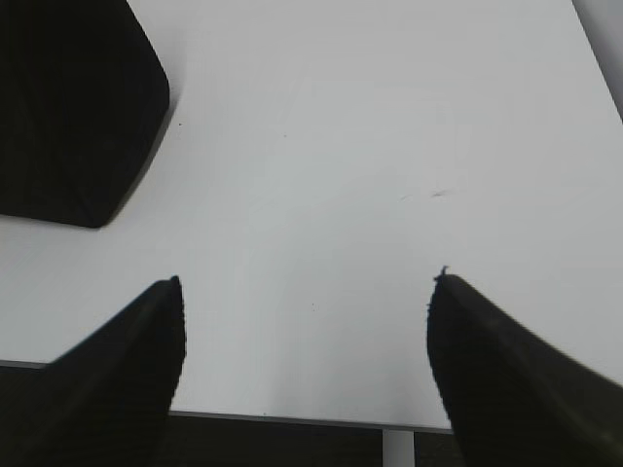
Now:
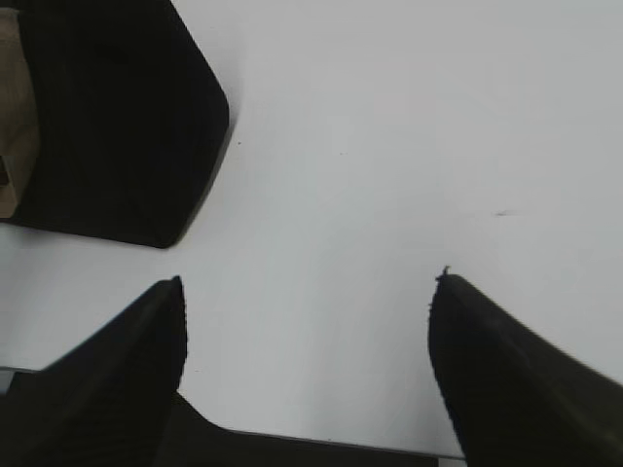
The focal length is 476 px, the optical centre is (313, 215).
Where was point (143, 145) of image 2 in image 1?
[73, 111]
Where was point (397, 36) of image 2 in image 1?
[341, 29]
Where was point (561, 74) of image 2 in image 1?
[494, 68]
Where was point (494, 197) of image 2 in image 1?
[433, 179]
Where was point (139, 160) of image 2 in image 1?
[68, 126]
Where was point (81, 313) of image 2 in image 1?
[0, 295]
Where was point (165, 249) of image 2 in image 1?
[97, 229]
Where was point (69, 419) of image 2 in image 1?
on the gripper
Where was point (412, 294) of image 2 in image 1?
[353, 270]
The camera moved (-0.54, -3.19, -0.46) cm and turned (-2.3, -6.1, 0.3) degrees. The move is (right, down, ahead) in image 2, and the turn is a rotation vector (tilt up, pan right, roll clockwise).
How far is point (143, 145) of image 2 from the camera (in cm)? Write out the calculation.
In image 1: (73, 111)
Lens distortion: small
With the camera's turn undone = (73, 111) rotated by (2.3, 6.1, -0.3) degrees = (131, 97)
Parallax in y = 97 - 145 = -48 px
Pixels from centre = 97 - 215 = -118 px
Depth = (focal length × move down - pixels from centre × move ahead) / parallax = (476 × (-3.19) - (-118) × (-0.46)) / (-48) = (-1518.44 - 54.28) / (-48) = -1572.72 / (-48) = 32.8 cm
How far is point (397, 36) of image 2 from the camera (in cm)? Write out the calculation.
In image 1: (341, 29)
Lens distortion: small
With the camera's turn undone = (341, 29) rotated by (2.3, 6.1, -0.3) degrees = (392, 4)
Parallax in y = 4 - 36 = -32 px
Pixels from centre = 4 - 215 = -211 px
Depth = (focal length × move down - pixels from centre × move ahead) / parallax = (476 × (-3.19) - (-211) × (-0.46)) / (-32) = (-1518.44 - 97.06) / (-32) = -1615.5 / (-32) = 50.5 cm
